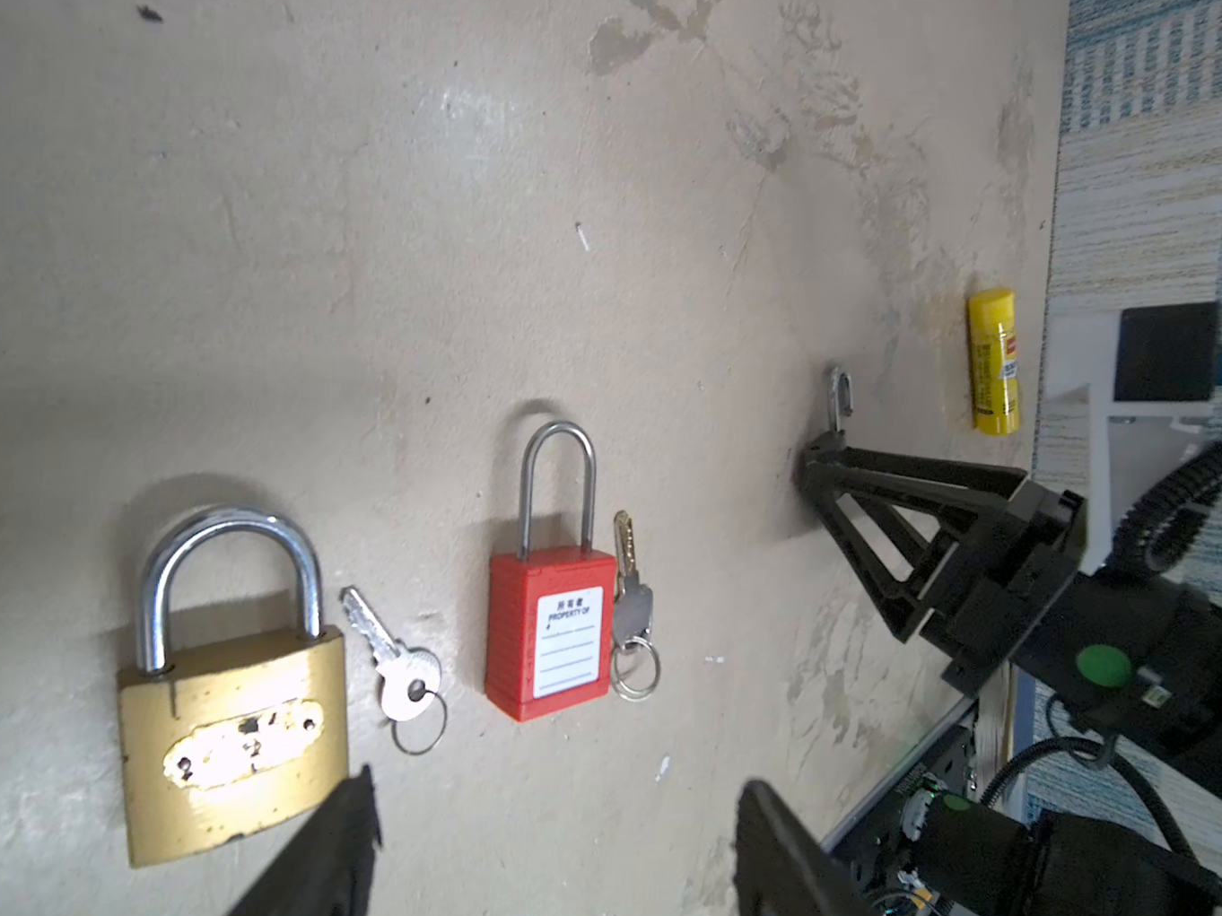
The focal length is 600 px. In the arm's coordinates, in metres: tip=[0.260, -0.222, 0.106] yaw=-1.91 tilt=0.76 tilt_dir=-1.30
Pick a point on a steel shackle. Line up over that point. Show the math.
Steel shackle: pixel (228, 519)
Spot straight below the gripper: (340, 652)
Gap right in the image ≈ -0.029 m
Gap up in the image ≈ 0.038 m
Image right, in the arm's axes = (cos(yaw), sin(yaw)) = (cos(-1.91), sin(-1.91)) = (-0.333, -0.943)
Image up, in the arm's axes = (-sin(yaw), cos(yaw)) = (0.943, -0.333)
Move = gap right * image right + gap up * image up = -0.029 * (-0.333, -0.943) + 0.038 * (0.943, -0.333) = (0.045, 0.015) m
Goal = tip + move = (0.260, -0.222) + (0.045, 0.015) = (0.305, -0.207) m
Distance to move = sqrt(0.045^2 + 0.015^2) = 0.047 m
Lined up to begin with (within 0.02 m)? 0.047 >= 0.02, so no
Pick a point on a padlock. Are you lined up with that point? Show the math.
Padlock: pixel (234, 709)
Spot straight below the gripper: (340, 652)
Gap right in the image ≈ -0.030 m
Gap up in the image ≈ -0.001 m
Image right, in the arm's axes = (cos(yaw), sin(yaw)) = (cos(-1.91), sin(-1.91)) = (-0.333, -0.943)
Image up, in the arm's axes = (-sin(yaw), cos(yaw)) = (0.943, -0.333)
Move = gap right * image right + gap up * image up = -0.030 * (-0.333, -0.943) + (-0.001) * (0.943, -0.333) = (0.009, 0.029) m
Goal = tip + move = (0.260, -0.222) + (0.009, 0.029) = (0.269, -0.193) m
Distance to move = sqrt(0.009^2 + 0.029^2) = 0.030 m
Lined up (within 0.02 m)? 0.030 >= 0.02, so no
